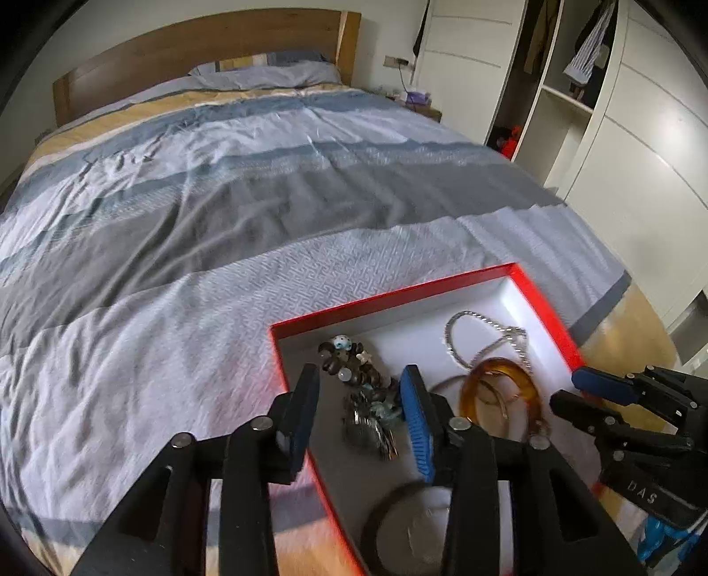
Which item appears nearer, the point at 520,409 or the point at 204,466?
the point at 204,466

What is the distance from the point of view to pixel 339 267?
0.734 feet

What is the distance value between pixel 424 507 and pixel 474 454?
0.103 m

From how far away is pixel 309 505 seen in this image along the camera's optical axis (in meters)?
0.119

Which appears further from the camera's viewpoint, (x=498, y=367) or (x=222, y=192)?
(x=222, y=192)

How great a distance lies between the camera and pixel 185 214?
25.4 centimetres

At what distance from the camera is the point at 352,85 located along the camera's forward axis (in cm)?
133.6

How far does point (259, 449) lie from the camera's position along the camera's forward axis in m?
0.064

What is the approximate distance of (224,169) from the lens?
32.8 centimetres

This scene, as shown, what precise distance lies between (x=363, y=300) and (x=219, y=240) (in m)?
0.162

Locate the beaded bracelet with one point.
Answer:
[354, 368]

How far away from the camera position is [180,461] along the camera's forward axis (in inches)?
2.12

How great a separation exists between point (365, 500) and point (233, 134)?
0.620 metres

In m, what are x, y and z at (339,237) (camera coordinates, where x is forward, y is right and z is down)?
(0.244, -0.018, -0.058)

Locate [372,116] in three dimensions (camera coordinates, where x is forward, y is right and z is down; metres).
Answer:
(0.610, 0.035, -0.497)

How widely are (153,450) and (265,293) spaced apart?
0.144 metres

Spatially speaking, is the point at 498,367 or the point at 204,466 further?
the point at 498,367

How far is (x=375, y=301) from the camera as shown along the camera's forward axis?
0.555 feet
